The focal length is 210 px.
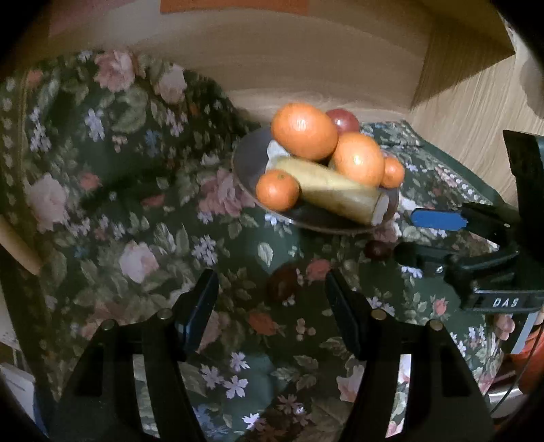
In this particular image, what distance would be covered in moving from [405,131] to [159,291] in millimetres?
498

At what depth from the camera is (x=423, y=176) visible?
0.850 ft

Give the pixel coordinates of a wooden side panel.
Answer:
[476,112]

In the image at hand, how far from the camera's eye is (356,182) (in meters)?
0.152

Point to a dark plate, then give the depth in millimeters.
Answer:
[250,163], 212 millimeters

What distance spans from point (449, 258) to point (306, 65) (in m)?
0.315

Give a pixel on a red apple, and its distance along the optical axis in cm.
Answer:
(343,120), 19.8 cm

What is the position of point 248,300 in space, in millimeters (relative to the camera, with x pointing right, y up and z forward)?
(-15, -51, 128)

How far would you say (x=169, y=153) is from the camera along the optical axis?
7.23 inches

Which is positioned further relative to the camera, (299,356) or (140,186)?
(140,186)

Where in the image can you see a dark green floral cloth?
[136, 204]

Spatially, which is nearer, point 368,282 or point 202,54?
point 368,282

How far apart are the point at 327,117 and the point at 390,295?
0.508 feet

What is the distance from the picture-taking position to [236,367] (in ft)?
0.308

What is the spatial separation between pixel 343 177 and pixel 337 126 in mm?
82

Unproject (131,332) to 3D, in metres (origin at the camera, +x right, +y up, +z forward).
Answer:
(-0.057, -0.045, 0.062)

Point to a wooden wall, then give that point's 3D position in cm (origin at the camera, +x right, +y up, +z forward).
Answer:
(306, 68), at (5.5, 23.8, 25.9)

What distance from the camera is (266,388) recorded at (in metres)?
0.086

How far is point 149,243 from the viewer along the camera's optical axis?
14.9 centimetres

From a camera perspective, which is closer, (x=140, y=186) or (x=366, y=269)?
(x=366, y=269)

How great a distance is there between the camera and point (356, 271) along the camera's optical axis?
0.149 metres

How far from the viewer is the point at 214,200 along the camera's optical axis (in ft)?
0.617
